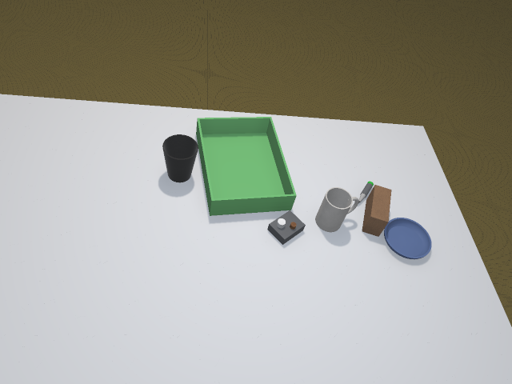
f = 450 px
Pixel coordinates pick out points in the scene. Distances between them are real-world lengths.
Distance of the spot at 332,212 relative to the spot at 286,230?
124 mm
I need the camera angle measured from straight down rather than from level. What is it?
40 degrees
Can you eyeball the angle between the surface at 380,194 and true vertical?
90 degrees
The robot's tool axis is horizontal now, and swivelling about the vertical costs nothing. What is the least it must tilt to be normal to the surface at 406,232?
89 degrees
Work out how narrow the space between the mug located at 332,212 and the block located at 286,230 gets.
45 mm
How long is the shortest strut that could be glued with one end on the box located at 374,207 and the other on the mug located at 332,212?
35 mm
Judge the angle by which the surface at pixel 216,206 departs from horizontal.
90 degrees
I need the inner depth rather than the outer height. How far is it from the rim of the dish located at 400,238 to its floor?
18 mm
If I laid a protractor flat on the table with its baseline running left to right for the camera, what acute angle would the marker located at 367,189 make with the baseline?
58 degrees
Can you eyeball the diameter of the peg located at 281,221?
21 mm
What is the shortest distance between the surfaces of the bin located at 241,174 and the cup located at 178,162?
23 mm
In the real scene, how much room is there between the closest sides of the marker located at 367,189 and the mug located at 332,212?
54 mm
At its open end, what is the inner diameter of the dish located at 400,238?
120 mm
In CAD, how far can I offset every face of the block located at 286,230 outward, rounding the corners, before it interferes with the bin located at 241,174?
17 mm
